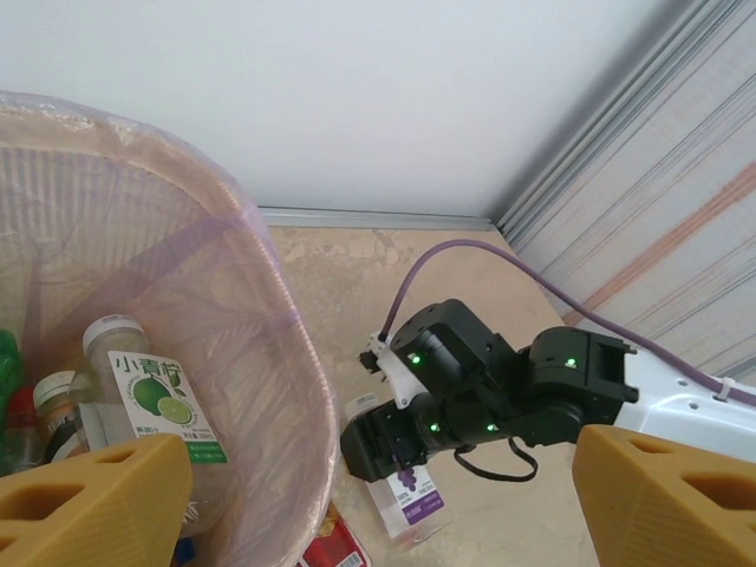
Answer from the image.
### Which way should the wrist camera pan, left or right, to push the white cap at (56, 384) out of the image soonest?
right

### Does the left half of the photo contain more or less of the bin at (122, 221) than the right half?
more

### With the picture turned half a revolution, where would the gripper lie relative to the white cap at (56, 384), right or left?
left

